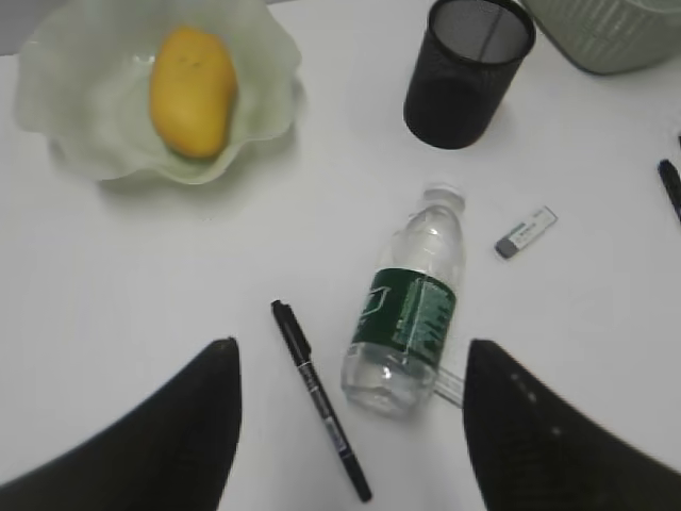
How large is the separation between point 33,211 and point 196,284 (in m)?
0.140

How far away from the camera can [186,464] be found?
3.36 inches

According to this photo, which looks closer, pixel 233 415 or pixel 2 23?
pixel 233 415

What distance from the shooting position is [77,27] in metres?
0.427

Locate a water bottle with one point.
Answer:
(410,313)

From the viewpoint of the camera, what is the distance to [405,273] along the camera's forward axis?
13.43 inches

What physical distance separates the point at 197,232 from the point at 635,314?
34.0 cm

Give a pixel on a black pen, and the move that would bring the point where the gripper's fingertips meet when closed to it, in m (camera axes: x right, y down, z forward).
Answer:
[320, 399], offset (-0.015, 0.076, 0.225)

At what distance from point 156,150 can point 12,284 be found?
14.2cm

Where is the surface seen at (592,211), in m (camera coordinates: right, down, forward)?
(0.209, -0.021, 0.440)

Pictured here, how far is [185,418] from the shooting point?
8.5 cm

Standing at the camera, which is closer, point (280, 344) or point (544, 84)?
point (280, 344)

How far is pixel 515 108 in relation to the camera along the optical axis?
48.5 cm

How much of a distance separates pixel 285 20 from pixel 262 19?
3.31 inches

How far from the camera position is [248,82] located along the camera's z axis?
461 mm

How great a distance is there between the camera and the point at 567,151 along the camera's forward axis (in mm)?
467

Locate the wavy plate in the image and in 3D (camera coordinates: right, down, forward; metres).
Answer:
(64,128), at (-0.205, -0.080, 0.392)

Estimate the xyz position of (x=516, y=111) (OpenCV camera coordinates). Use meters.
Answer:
(0.162, -0.115, 0.484)

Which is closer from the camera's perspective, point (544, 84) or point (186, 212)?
point (186, 212)

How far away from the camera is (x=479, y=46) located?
41.8 centimetres
